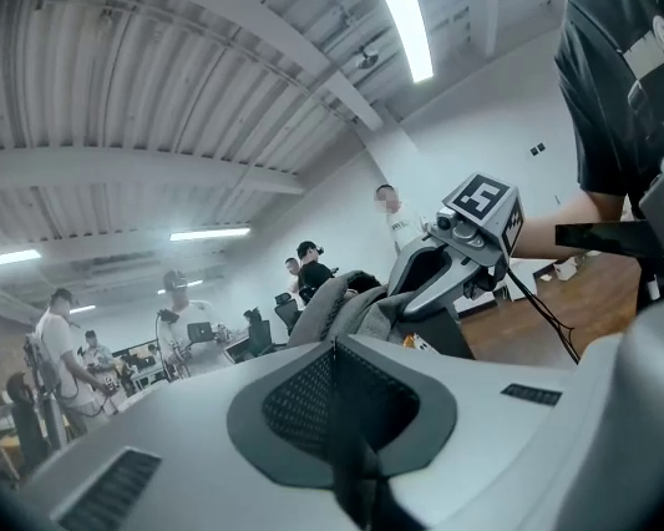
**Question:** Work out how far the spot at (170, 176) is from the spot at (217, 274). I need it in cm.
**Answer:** 387.1 centimetres

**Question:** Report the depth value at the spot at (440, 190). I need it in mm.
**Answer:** 2112 millimetres

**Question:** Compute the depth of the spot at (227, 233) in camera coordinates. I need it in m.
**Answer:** 2.792 metres

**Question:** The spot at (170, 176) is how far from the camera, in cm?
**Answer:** 147.2 centimetres

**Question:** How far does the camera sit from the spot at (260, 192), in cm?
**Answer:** 317.6 centimetres

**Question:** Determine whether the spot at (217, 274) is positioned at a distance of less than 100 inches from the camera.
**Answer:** nope

